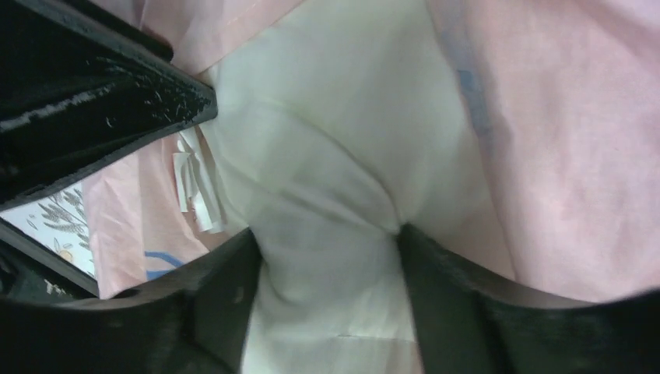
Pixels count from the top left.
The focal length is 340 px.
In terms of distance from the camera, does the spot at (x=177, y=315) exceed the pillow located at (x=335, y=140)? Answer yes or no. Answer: no
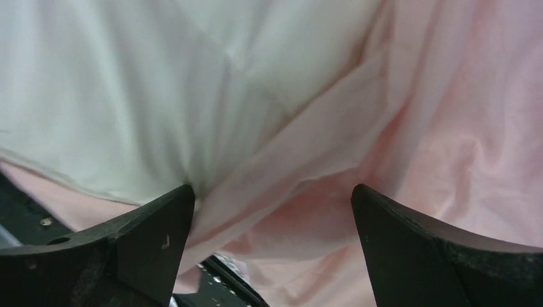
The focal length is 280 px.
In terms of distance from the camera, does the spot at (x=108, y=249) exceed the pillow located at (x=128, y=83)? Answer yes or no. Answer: no
